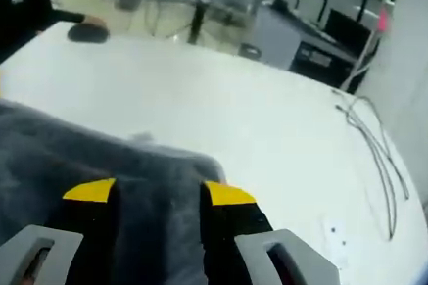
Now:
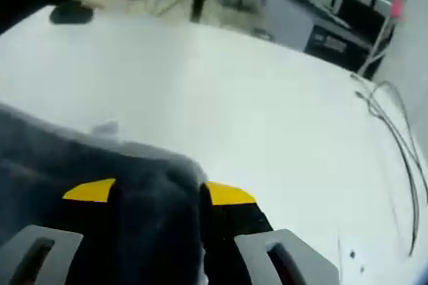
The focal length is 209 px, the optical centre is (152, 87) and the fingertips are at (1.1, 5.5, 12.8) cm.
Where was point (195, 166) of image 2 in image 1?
[216, 163]
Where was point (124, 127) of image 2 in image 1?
[155, 135]
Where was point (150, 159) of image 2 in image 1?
[181, 157]
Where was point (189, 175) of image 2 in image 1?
[211, 168]
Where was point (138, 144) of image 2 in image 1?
[169, 147]
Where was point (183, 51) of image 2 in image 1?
[189, 72]
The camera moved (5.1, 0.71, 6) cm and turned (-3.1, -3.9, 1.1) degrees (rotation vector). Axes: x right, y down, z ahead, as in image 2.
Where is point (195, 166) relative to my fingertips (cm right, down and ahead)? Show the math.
Match in image 1: (216, 163)
Lens distortion: too large to triangulate
Depth: about 16.2 cm
Right of the camera: about 3.5 cm
Down from the camera: about 6.6 cm
Offset = (right, down, depth) - fingertips = (3.5, 6.6, 16.2) - (1.1, 5.5, 12.8) = (2.4, 1.1, 3.4) cm
Would the fingertips close on that exact spot? no
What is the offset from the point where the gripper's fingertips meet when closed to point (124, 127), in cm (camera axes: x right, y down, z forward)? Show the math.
Match in image 1: (155, 135)
Lens distortion: small
Without the rotation = (155, 135) rotated by (3.1, 3.9, -1.1) degrees = (170, 123)
Shift in x = 170 - 124 = 46 px
Pixels from centre = 170 - 152 = 18 px
Depth = (focal length * move right - pixels from centre * move ahead) / shift = (209 * 5.1 - 18 * 6) / 46 = (1065.9 - 108) / 46 = 957.9 / 46 = 20.8 cm
Right of the camera = (x - centre x) * depth / focal length = (124 - 152) * 20.8 / 209 = -2.8 cm
Down from the camera = (y - centre y) * depth / focal length = (127 - 87) * 20.8 / 209 = 4.0 cm
Offset = (right, down, depth) - fingertips = (-2.8, 4.0, 20.8) - (1.1, 5.5, 12.8) = (-3.9, -1.5, 8.0) cm
Would the fingertips close on that exact spot? no
